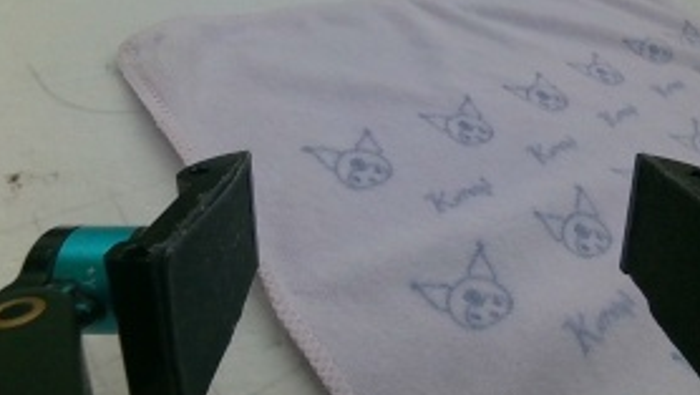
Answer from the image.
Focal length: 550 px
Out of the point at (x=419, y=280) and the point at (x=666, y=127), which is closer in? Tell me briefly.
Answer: the point at (x=419, y=280)
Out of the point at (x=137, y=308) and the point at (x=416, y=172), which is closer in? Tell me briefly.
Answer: the point at (x=137, y=308)
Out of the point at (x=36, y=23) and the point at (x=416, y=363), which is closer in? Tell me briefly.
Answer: the point at (x=416, y=363)
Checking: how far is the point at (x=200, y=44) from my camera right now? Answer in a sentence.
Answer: Its depth is about 22.2 centimetres.
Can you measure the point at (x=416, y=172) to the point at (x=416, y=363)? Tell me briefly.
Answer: Approximately 7.2 centimetres.
